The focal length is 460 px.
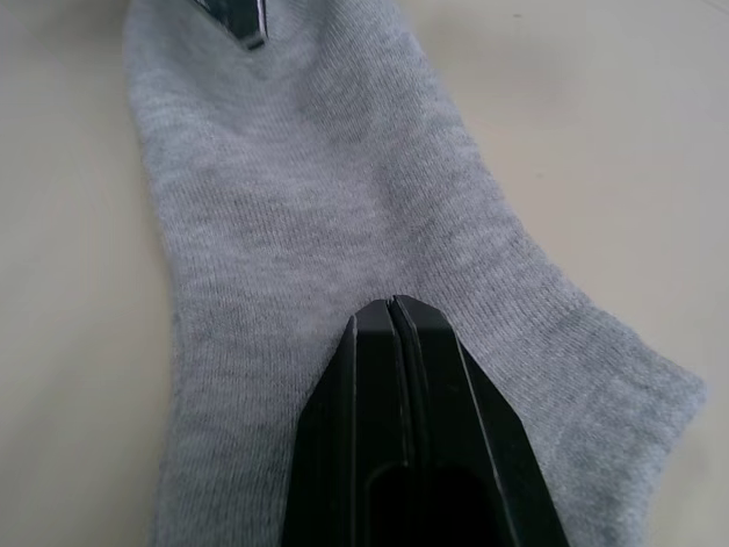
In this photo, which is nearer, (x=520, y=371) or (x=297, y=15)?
(x=520, y=371)

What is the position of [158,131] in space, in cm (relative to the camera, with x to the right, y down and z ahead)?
(-5.1, -3.5, 11.1)

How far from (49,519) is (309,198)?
0.08 metres

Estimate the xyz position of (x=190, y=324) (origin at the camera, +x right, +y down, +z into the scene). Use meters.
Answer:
(-0.033, 0.010, 0.087)

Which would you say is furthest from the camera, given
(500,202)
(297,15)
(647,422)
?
(297,15)

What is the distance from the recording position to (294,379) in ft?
0.27

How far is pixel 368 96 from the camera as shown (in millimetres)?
120

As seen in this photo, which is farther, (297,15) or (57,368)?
(297,15)

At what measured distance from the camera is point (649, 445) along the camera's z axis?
0.07 m

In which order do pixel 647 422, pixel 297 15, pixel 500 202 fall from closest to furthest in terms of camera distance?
pixel 647 422 < pixel 500 202 < pixel 297 15

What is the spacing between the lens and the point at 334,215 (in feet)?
0.35

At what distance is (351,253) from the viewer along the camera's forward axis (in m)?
0.10

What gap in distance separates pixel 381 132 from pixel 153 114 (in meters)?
0.06

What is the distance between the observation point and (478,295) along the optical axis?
0.306ft

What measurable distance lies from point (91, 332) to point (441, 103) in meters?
0.10

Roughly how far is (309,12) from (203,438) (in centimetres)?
12.5

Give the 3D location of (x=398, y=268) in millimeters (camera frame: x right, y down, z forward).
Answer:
(8, -1, 100)

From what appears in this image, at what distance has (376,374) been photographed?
6.6 cm

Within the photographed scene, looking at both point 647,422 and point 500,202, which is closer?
point 647,422

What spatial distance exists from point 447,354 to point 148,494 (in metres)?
0.05

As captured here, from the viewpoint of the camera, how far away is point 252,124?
0.400 ft

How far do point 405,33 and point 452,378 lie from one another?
0.10 meters

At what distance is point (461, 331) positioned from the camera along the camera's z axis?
91 mm
